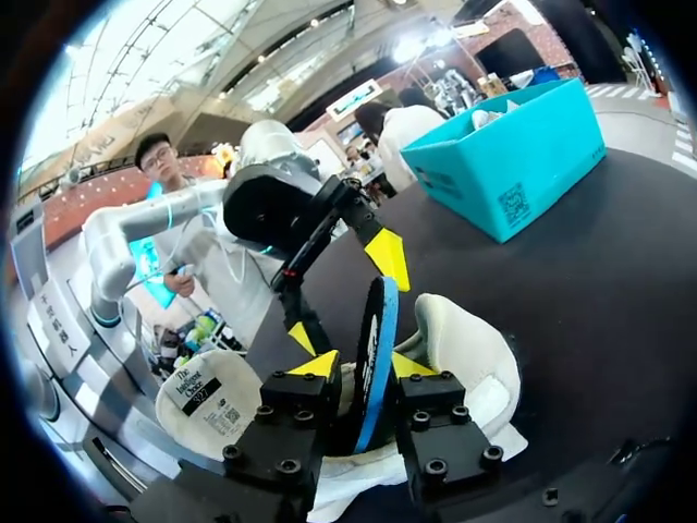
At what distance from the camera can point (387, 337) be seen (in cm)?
7.9

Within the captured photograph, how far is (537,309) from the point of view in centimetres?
16.3

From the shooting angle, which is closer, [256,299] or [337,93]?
[256,299]

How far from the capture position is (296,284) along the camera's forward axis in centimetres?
22.4

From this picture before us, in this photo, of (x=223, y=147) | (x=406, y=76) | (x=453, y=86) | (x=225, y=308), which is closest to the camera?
(x=225, y=308)

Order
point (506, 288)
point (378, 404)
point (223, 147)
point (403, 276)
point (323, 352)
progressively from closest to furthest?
point (378, 404), point (403, 276), point (323, 352), point (506, 288), point (223, 147)

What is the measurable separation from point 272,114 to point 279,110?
24.8cm

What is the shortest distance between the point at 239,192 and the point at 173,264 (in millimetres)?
892

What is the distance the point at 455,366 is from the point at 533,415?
0.332 ft

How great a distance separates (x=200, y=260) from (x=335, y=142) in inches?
255.77

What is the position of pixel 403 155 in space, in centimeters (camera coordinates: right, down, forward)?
(9.5, -26.9, 49.6)

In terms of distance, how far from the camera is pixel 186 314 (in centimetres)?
171.0

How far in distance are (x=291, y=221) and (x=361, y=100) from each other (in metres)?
7.206

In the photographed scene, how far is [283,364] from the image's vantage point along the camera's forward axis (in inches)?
15.38

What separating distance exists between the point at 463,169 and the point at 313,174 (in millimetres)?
182

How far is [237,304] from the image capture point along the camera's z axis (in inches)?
31.63

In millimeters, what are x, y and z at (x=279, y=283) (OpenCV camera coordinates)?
(-85, 16, 220)

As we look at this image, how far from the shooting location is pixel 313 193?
0.200 meters

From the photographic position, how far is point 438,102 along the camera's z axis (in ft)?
11.707

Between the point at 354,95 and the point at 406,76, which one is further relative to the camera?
the point at 354,95

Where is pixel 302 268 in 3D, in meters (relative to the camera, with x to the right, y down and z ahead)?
(-0.062, 0.000, 0.226)

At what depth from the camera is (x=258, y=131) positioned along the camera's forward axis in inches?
11.02
